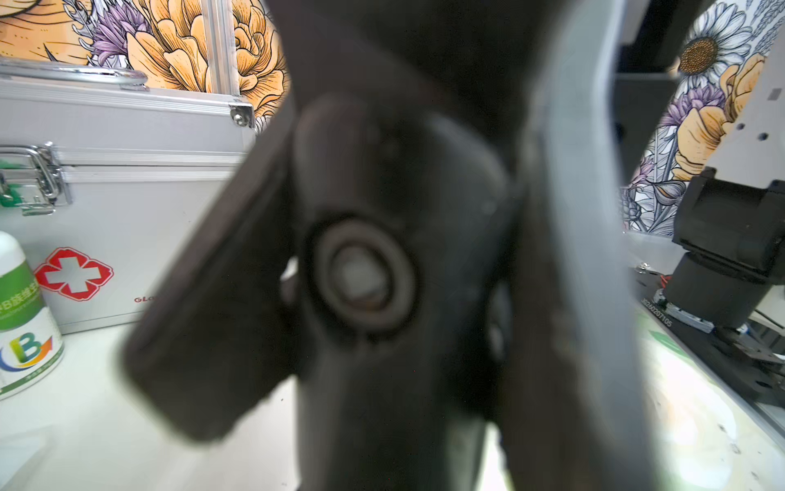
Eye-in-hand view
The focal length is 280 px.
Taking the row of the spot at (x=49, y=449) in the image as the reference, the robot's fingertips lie above it.
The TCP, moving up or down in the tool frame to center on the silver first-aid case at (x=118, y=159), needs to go 49 millimetres up.
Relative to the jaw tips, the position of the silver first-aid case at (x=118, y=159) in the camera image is higher.
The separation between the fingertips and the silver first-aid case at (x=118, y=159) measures 220 millimetres.
